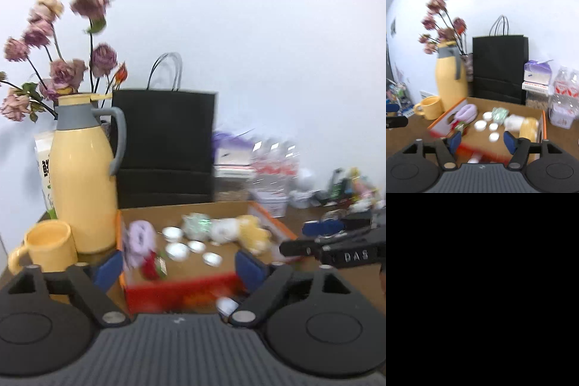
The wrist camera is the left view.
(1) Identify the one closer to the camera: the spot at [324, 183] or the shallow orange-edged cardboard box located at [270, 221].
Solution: The shallow orange-edged cardboard box located at [270, 221], by the look of it.
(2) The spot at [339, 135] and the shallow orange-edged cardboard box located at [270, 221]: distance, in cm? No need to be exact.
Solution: It comes to 54 cm.
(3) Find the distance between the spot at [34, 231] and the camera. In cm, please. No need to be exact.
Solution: The camera is 34 cm from the spot at [34, 231].
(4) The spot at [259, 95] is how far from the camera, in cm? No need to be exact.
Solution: Approximately 61 cm.
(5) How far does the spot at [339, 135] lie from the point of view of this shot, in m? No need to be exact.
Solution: Looks like 0.70 m.
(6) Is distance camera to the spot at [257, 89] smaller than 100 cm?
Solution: Yes
